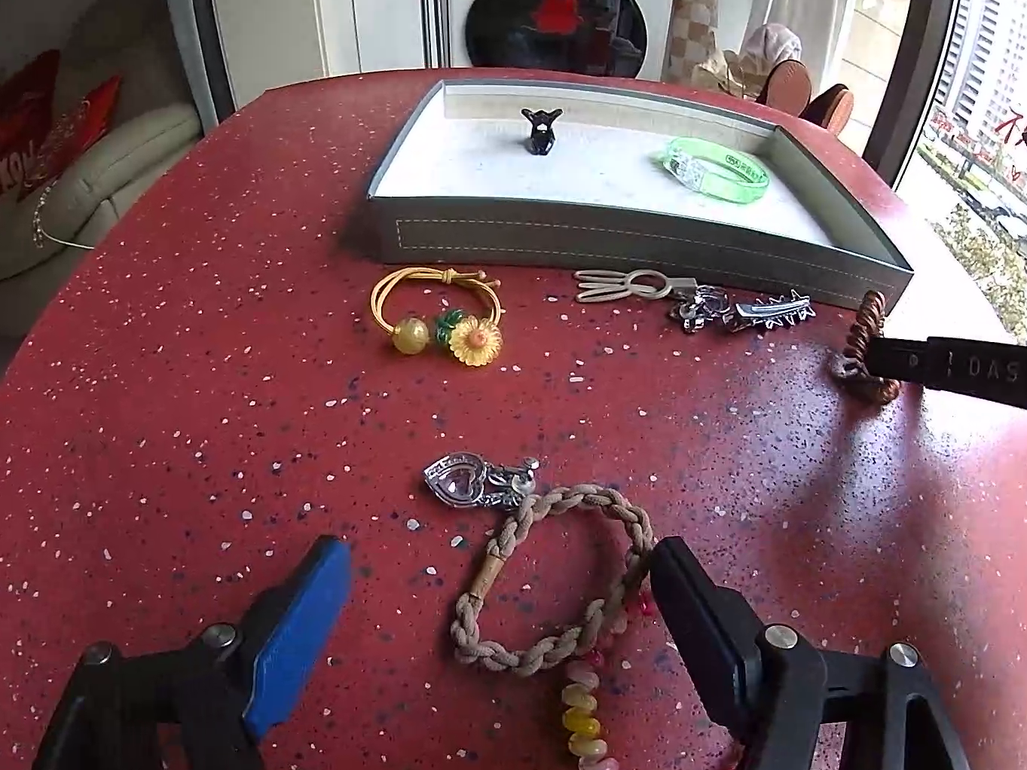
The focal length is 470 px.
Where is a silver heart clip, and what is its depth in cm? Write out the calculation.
Pixel: (472, 483)
Endpoints: (424, 476), (534, 488)
Size in the image = √((534 - 424)² + (488 - 476)²) = 111 px
Actual size ≈ 3.4 cm
Distance = focal length · actual size / size in the image = 470 · 3.4 / 111 = 14.4 cm
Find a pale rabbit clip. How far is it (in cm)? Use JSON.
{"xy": [627, 283], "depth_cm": 19.5}
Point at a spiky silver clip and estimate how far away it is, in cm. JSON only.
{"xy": [744, 310], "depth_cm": 17.8}
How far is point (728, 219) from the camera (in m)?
0.236
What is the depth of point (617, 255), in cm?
19.7
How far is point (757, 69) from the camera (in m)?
0.753
